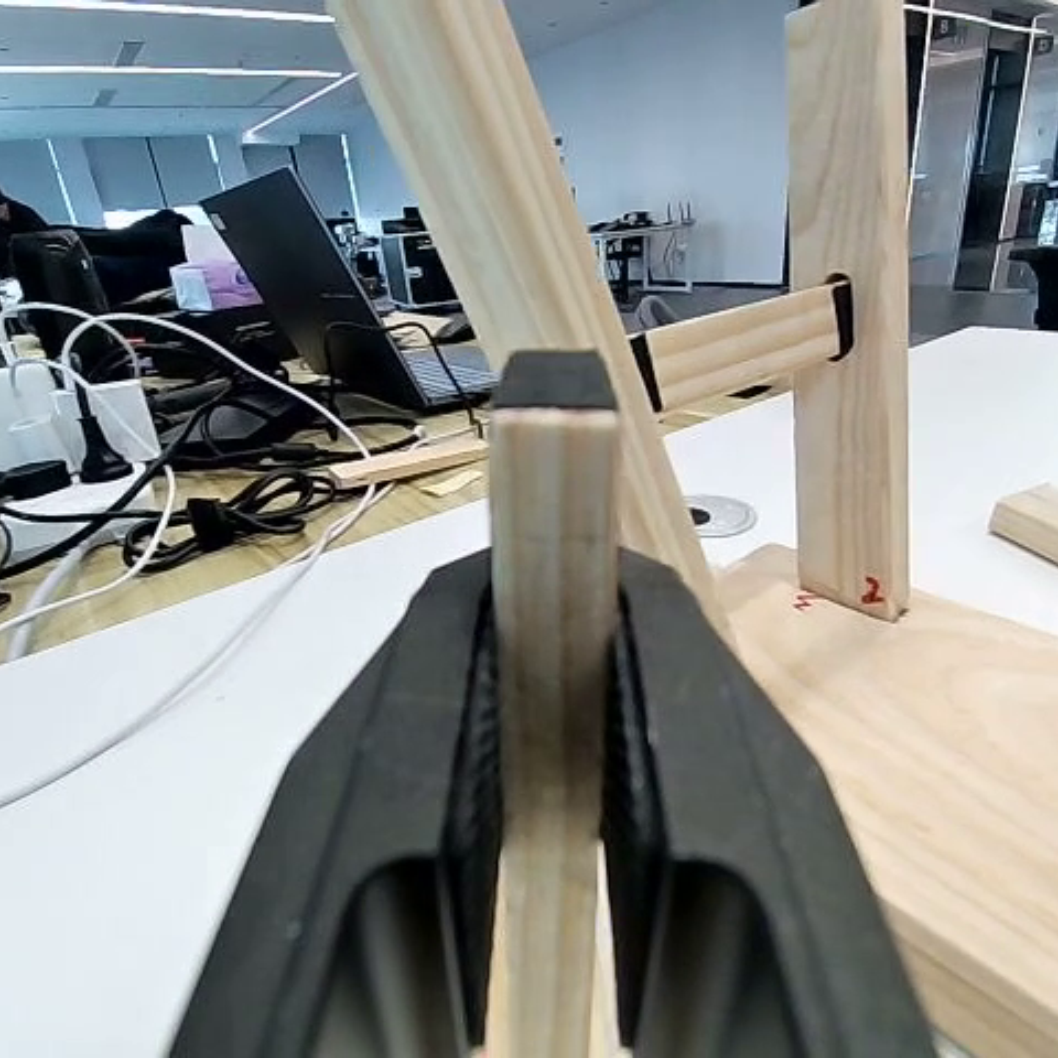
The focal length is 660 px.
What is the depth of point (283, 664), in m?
0.306
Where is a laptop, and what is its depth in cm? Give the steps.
Position in the image: (267, 221)
Edge pixels: (221, 192), (446, 407)
Size in pixels = sqrt((446 - 221)^2 + (407 - 192)^2) = 311 px
Physical size: about 32.7 cm
Distance from the camera = focal length * physical size / size in pixels = 660 * 32.7 / 311 = 69.4 cm
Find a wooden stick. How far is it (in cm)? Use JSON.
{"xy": [840, 42], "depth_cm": 19.9}
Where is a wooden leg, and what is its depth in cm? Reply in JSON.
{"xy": [450, 89], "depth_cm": 13.0}
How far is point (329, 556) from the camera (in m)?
0.410
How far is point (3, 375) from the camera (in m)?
0.493
